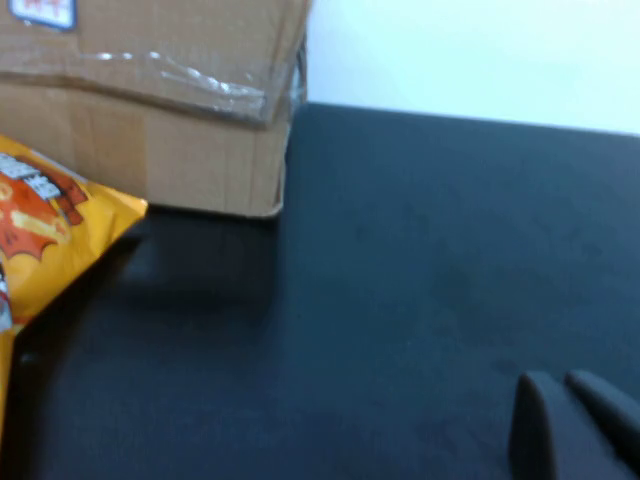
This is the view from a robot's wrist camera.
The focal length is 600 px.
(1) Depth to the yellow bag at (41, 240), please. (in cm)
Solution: About 37.6 centimetres.
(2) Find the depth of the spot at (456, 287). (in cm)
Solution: About 44.6 centimetres.
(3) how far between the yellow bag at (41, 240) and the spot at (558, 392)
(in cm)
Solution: About 34.5 centimetres.
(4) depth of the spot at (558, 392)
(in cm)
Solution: About 10.4 centimetres.
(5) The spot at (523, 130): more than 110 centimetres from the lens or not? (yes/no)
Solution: No.
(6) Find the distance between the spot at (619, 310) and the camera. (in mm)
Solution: About 450 millimetres.
